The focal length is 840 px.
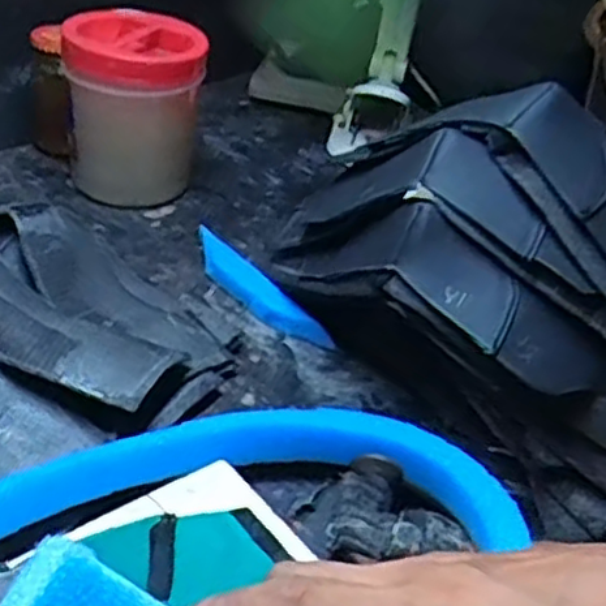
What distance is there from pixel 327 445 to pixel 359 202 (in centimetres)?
15.8

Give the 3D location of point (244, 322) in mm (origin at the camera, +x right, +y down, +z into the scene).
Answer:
(-45, 15, 626)

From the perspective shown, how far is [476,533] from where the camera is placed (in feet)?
1.489

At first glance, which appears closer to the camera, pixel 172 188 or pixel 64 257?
pixel 64 257

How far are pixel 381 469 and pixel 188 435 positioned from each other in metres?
0.113

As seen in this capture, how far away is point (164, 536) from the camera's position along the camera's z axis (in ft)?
1.212

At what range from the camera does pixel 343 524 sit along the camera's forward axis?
451 millimetres

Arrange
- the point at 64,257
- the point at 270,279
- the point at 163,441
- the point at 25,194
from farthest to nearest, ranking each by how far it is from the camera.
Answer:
1. the point at 25,194
2. the point at 270,279
3. the point at 64,257
4. the point at 163,441

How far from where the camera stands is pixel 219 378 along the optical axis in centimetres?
55.9

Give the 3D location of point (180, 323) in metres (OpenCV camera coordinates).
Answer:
(-0.087, 0.015, 0.588)

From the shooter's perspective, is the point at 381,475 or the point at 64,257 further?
the point at 64,257

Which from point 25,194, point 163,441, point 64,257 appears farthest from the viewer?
point 25,194

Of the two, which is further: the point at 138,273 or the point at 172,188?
the point at 172,188

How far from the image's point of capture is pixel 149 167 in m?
0.708

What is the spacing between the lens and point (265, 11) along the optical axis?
1029mm

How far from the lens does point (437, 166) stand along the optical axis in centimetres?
52.0

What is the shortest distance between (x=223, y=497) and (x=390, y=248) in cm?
17.6

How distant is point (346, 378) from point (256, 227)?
20.4 cm

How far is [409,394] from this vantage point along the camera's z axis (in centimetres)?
58.8

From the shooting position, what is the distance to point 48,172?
2.527 feet

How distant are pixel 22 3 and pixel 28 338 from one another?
0.404m

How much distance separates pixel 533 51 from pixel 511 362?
1.785ft

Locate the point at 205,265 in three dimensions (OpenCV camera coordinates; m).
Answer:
(-0.080, -0.030, 0.679)
